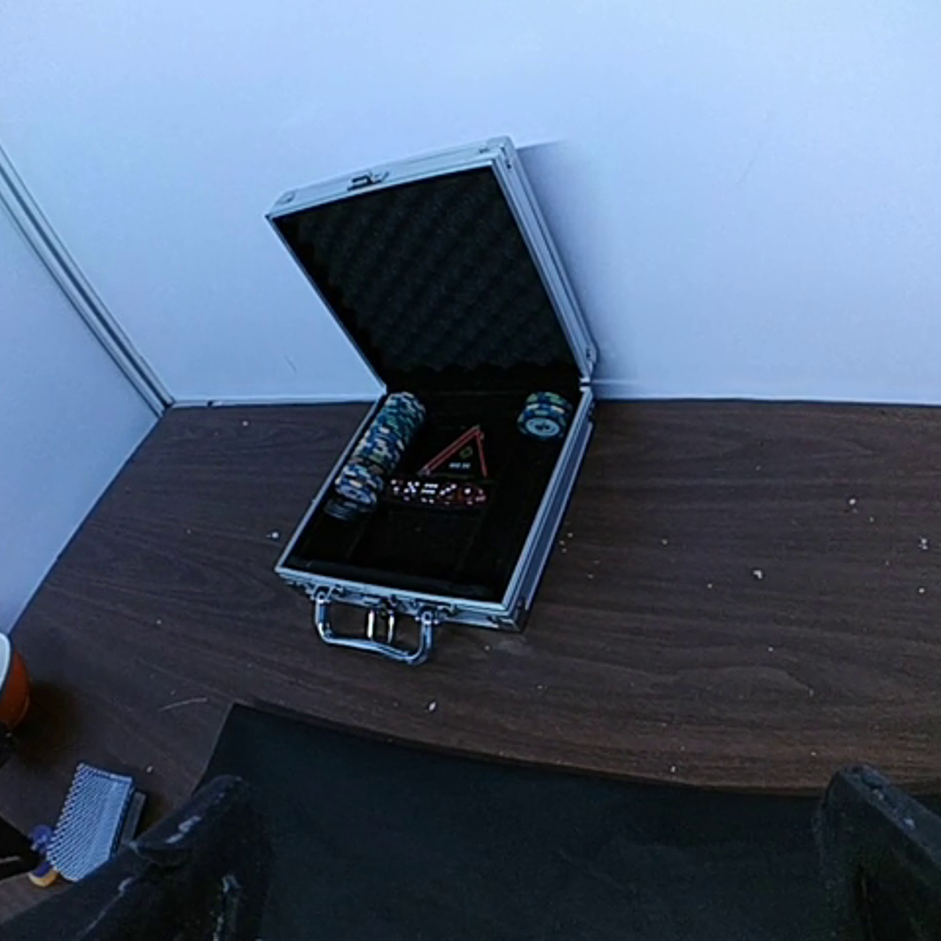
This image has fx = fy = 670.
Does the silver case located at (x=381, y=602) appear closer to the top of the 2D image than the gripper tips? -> Yes.
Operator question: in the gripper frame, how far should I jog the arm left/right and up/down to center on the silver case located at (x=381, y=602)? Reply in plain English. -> The in-plane displacement from the gripper axis to the silver case located at (x=381, y=602) amounts to 4.2 inches to the left and 7.0 inches down.
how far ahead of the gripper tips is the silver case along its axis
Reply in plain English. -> Measured along the approach axis, the fingertips are short of the silver case by 12.2 inches.
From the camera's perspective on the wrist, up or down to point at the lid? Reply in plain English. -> In the camera picture, the jaws need to travel toward the lid by going up.
